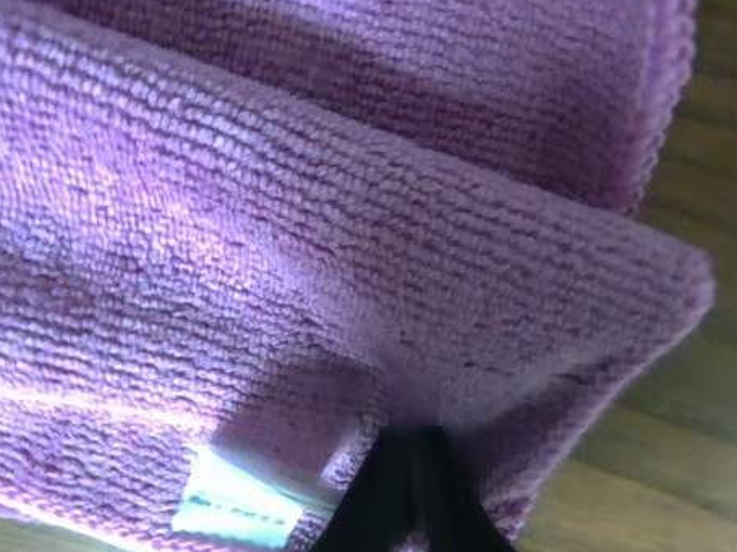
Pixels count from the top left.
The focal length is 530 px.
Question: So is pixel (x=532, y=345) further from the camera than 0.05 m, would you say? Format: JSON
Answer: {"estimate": true}

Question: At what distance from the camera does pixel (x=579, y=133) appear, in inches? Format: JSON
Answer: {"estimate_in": 3.0}

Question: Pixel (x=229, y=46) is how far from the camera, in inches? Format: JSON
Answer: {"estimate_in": 3.2}

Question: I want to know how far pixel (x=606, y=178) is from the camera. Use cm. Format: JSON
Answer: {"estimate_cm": 7.6}

